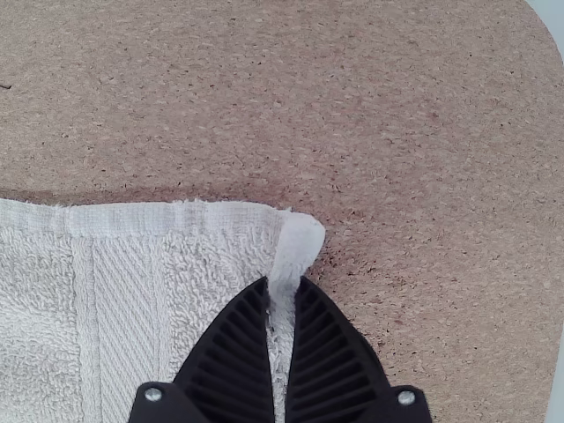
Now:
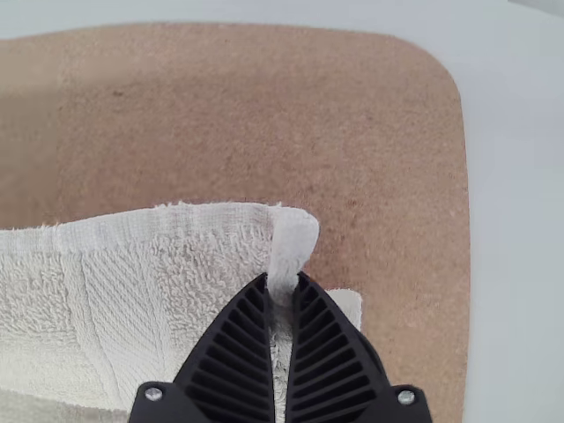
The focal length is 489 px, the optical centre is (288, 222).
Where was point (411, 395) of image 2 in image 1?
on the gripper
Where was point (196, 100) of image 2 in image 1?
[121, 93]
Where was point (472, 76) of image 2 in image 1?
out of view
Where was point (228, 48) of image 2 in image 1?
out of view
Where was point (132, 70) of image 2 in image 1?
[24, 47]
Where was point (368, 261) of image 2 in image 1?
[418, 374]
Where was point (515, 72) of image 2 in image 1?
out of view
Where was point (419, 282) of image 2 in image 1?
[487, 394]
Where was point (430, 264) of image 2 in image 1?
[505, 367]
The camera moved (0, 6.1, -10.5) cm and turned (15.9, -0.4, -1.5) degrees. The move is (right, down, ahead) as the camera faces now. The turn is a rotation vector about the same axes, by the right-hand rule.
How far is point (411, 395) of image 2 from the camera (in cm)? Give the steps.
Match in image 1: it moves with the camera, so can't triangulate
Depth ≈ 9.6 cm
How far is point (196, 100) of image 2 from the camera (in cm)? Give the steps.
Match in image 1: (121, 93)
Lens distortion: too large to triangulate
Depth ≈ 23.8 cm
